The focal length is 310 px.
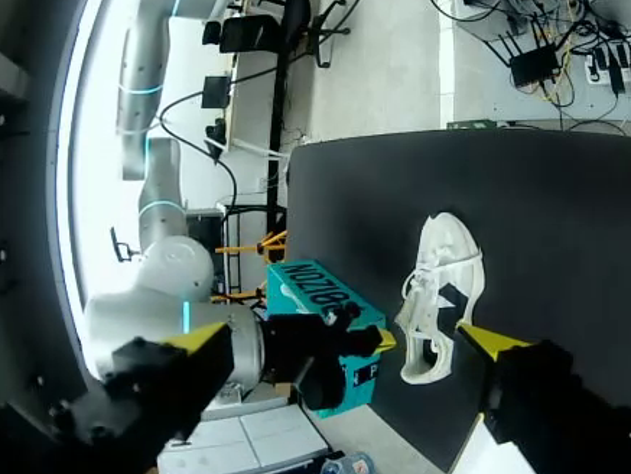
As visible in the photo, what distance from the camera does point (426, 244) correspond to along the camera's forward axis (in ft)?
1.532

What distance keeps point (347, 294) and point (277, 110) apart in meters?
3.055

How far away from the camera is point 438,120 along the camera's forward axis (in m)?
1.414

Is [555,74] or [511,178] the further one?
[555,74]

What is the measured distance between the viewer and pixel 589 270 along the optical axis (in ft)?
0.880

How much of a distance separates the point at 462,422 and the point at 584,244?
1.295 feet

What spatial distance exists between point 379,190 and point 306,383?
481mm

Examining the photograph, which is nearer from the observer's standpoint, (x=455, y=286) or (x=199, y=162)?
(x=455, y=286)

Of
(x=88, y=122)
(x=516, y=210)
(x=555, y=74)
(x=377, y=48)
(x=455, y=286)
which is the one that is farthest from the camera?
(x=88, y=122)

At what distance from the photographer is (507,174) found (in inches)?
15.00

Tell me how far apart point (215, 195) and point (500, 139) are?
3139 mm

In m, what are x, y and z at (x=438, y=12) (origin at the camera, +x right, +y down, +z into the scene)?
(0.669, -1.260, 1.261)

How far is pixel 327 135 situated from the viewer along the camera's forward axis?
97.69 inches

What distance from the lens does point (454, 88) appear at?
50.56 inches

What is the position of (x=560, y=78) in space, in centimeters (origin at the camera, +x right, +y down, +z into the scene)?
(83.5, -53.8, 68.0)

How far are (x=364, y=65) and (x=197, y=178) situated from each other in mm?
2062

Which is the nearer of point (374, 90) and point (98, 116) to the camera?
point (374, 90)

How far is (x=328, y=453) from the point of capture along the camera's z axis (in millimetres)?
2656

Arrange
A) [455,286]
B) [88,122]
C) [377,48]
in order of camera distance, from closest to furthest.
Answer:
[455,286] < [377,48] < [88,122]

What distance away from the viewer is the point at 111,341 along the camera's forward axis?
0.776 feet

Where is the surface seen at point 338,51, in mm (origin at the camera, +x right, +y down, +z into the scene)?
(172, -1556, 2213)

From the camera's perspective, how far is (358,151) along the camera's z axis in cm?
73.8

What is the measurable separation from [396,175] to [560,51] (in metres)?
0.841
